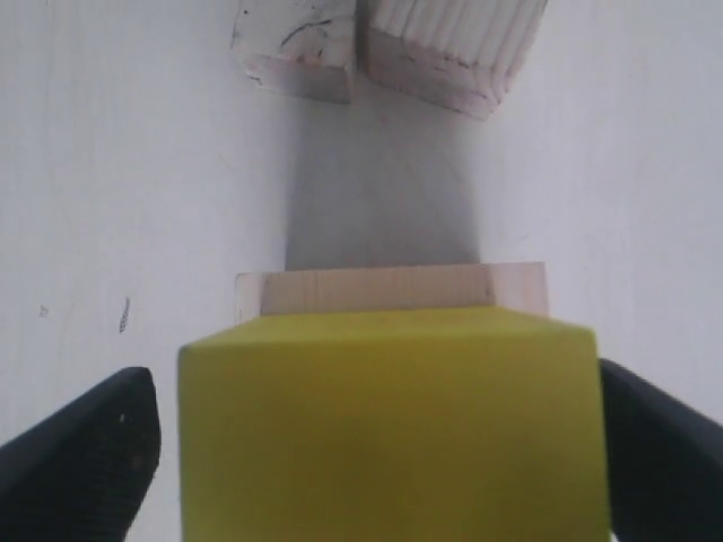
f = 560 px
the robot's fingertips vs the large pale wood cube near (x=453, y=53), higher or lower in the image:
lower
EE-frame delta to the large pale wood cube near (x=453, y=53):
right by 1.1 inches; up by 2.7 inches; forward by 3.3 inches
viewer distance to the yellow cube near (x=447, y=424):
3.1 inches
